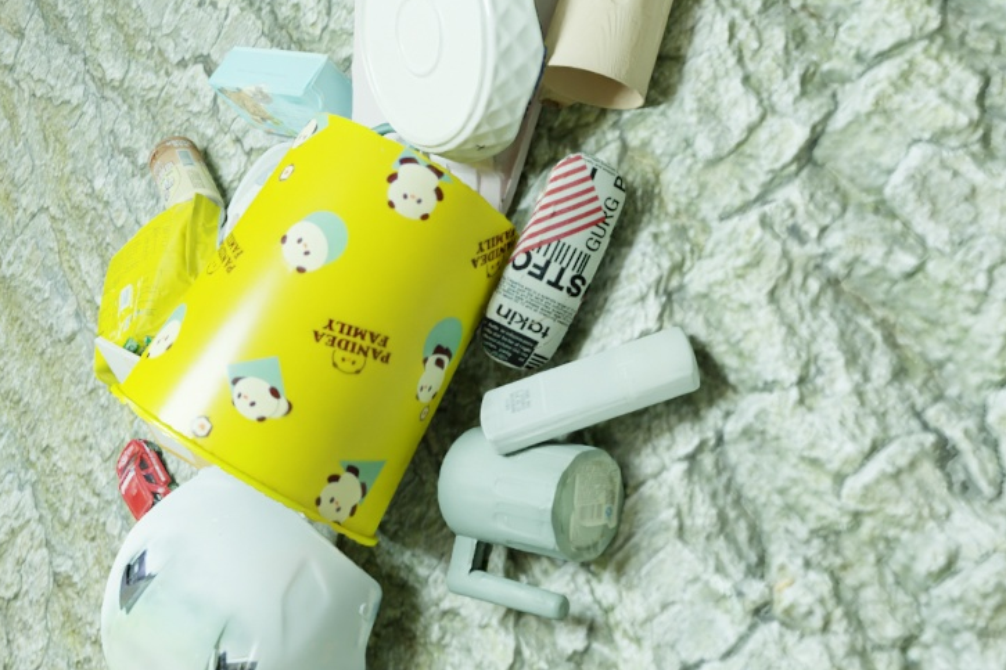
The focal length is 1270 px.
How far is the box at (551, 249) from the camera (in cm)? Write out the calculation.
Edges: (601, 161), (506, 366)
True size: about 16.8 cm
Size in pixels = sqrt((601 - 506)^2 + (366 - 161)^2) = 226 px
Distance from the camera = focal length * true size / size in pixels = 1270 * 16.8 / 226 = 94.4 cm
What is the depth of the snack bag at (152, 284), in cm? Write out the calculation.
Edges: (205, 195), (105, 338)
True size: about 17.7 cm
Size in pixels = sqrt((205 - 105)^2 + (338 - 195)^2) = 174 px
Distance from the camera = focal length * true size / size in pixels = 1270 * 17.7 / 174 = 129.2 cm
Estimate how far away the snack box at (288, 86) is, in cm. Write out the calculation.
Edges: (208, 83), (351, 96)
True size: about 13.9 cm
Size in pixels = sqrt((351 - 208)^2 + (96 - 83)^2) = 144 px
Distance from the camera = focal length * true size / size in pixels = 1270 * 13.9 / 144 = 122.6 cm
